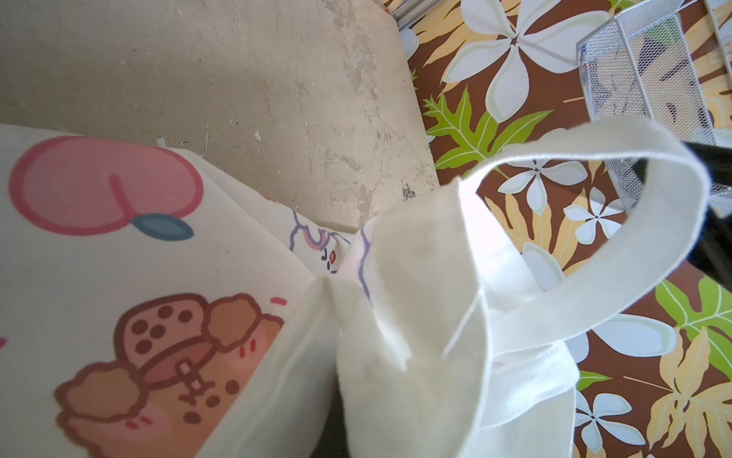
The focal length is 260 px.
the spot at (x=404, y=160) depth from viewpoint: 438 mm.
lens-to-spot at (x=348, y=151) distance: 318 mm.
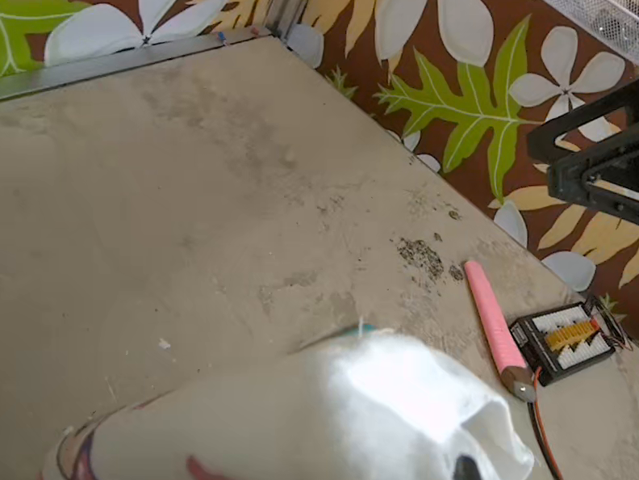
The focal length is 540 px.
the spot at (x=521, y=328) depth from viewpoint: 555 mm.
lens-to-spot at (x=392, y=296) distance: 525 mm.
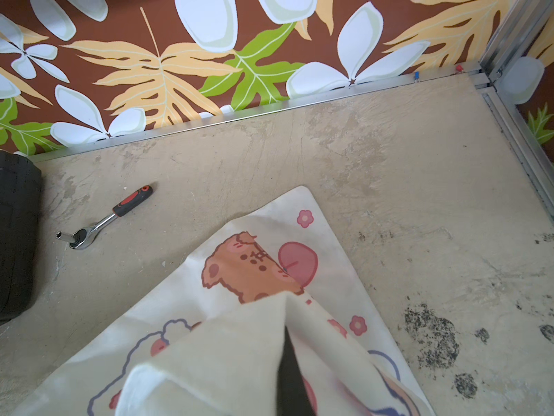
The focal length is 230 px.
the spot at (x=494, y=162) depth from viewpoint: 310 mm.
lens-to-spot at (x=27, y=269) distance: 351 mm.
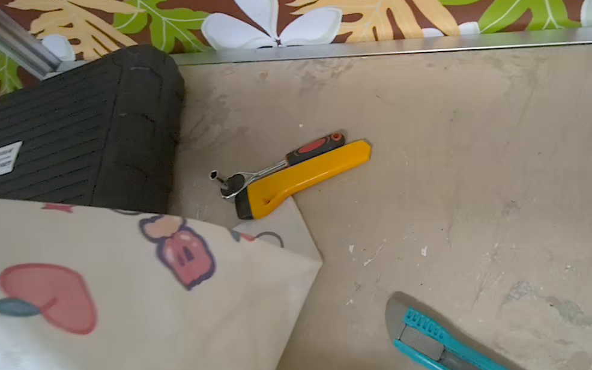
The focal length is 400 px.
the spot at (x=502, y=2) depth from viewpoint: 418 mm.
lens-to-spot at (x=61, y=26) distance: 740 mm.
